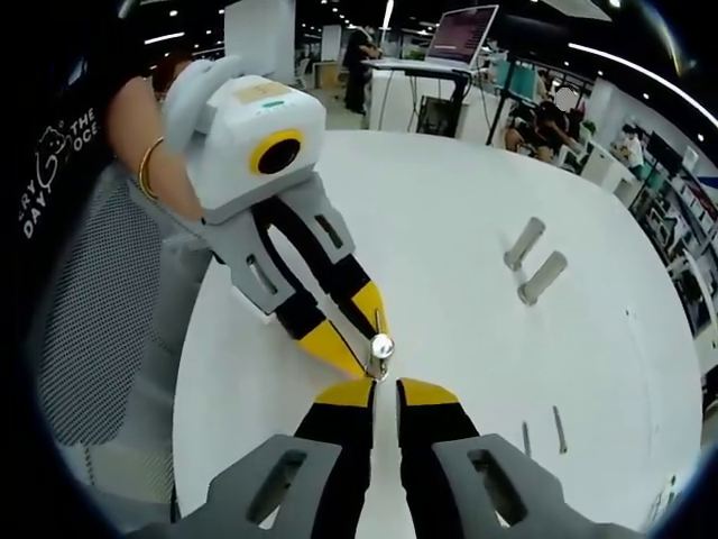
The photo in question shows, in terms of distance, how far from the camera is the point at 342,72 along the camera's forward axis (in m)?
2.967

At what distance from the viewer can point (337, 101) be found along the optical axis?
126.79 inches

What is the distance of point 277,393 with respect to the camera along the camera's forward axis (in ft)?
0.502

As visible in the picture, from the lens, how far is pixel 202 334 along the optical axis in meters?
0.172

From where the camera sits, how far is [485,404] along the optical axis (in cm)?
15.5

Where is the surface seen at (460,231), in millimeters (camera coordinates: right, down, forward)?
(105, -52, 272)

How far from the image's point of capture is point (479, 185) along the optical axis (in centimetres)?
35.0

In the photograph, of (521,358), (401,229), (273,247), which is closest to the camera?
(273,247)

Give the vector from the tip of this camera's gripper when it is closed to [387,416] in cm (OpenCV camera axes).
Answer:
(0.6, 4.0, 2.5)

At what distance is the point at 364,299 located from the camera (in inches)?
5.80

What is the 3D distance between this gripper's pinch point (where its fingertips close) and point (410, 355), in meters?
0.060

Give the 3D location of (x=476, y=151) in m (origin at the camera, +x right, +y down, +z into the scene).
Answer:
(0.230, -0.278, 0.450)

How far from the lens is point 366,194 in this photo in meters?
0.303

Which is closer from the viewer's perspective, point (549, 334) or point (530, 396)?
point (530, 396)

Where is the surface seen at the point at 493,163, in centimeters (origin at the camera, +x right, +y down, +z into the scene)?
(25.1, -23.5, 41.9)

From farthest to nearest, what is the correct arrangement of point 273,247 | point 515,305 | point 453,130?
point 453,130
point 515,305
point 273,247

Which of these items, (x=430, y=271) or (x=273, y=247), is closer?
(x=273, y=247)

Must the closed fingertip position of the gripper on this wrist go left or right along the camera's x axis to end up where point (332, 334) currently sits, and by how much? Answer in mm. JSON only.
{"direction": "left", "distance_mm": 28}

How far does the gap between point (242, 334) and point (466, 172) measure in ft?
1.348

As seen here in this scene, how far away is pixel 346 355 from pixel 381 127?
2.084m

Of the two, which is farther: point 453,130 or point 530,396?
point 453,130

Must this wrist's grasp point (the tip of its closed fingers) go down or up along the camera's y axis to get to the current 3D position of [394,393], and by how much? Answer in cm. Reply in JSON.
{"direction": "down", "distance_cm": 2.7}

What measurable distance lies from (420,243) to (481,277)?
0.077 m

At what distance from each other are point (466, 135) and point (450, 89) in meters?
0.454

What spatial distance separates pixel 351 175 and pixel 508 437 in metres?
0.369

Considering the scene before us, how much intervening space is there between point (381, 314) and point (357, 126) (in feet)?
9.593

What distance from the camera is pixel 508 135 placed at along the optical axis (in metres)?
1.604
